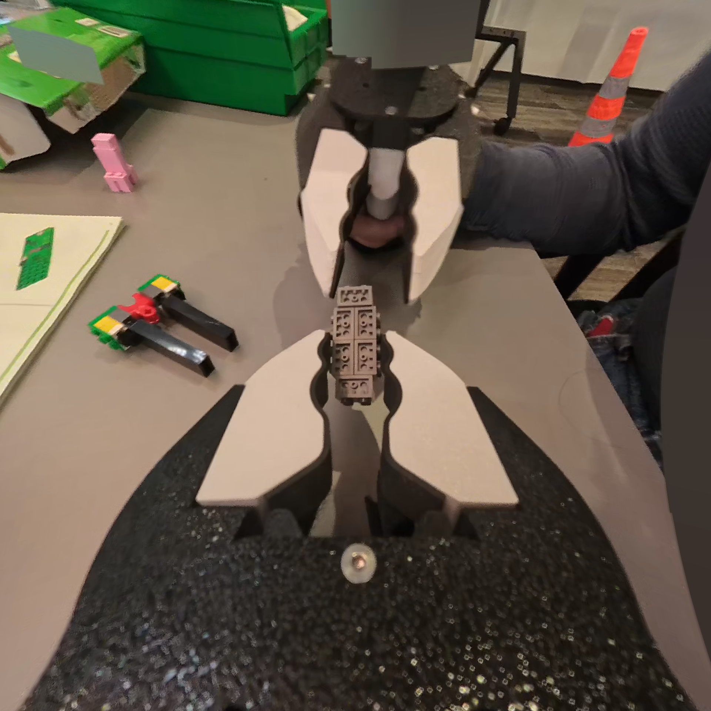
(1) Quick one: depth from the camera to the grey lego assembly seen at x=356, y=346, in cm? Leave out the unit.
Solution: 13.0
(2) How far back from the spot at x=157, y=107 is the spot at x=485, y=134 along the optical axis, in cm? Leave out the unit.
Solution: 183.8
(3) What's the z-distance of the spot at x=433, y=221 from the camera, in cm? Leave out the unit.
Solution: 14.4
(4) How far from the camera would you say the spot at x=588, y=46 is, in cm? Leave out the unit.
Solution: 288.4
